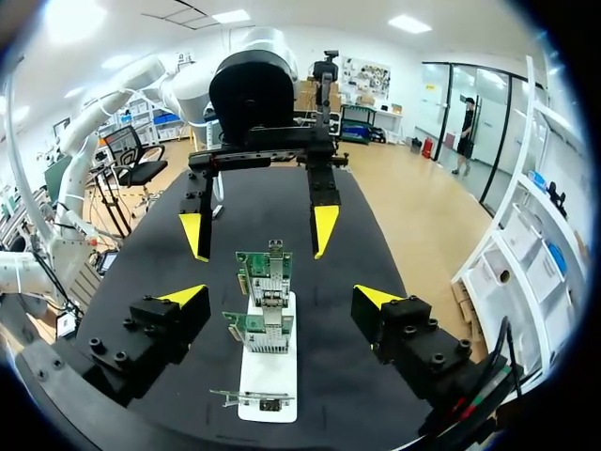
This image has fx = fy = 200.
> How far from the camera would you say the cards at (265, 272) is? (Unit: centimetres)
Approx. 24 centimetres.
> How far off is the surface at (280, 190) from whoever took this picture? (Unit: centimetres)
Approx. 60 centimetres.
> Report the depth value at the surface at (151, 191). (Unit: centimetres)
Approx. 207 centimetres.
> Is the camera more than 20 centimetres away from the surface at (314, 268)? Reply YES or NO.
YES.
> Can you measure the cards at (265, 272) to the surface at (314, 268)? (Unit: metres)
Approx. 0.17 metres.
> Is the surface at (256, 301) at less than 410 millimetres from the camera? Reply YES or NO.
YES.
